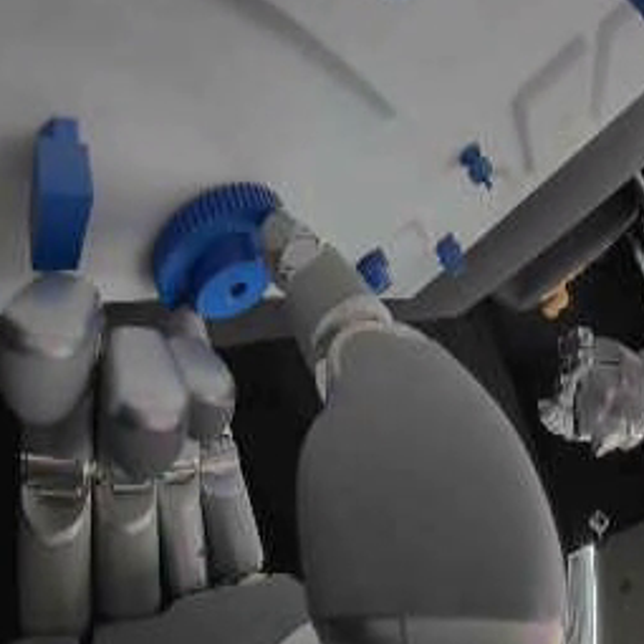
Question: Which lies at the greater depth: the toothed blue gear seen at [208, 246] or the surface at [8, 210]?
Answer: The more distant is the toothed blue gear seen at [208, 246].

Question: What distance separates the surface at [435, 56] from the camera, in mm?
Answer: 109mm from the camera.

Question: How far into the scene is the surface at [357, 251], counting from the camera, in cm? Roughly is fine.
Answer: Depth: 22cm.

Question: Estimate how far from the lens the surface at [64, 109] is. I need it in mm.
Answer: Around 63mm.

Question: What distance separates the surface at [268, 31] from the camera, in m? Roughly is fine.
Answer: 0.08m or so.

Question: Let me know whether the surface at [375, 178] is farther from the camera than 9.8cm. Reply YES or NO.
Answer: YES

